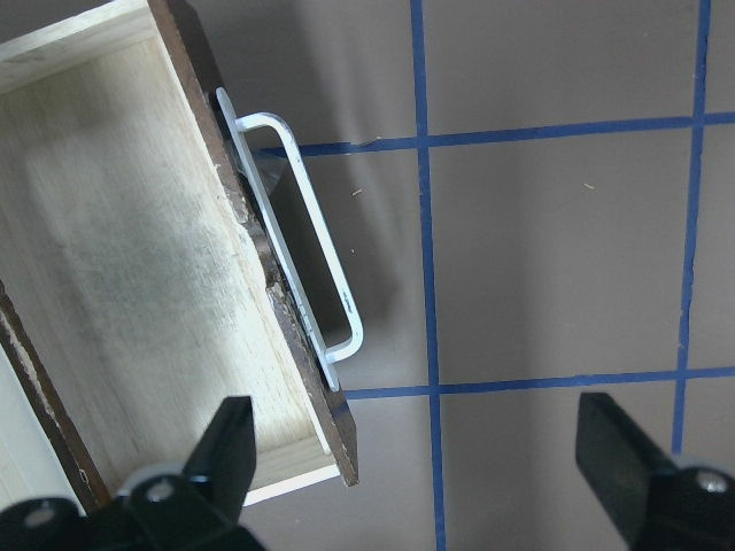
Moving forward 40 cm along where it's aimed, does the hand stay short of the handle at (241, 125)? no
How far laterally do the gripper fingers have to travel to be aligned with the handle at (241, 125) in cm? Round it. left 9 cm
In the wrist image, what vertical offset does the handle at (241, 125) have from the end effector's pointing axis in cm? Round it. up 9 cm
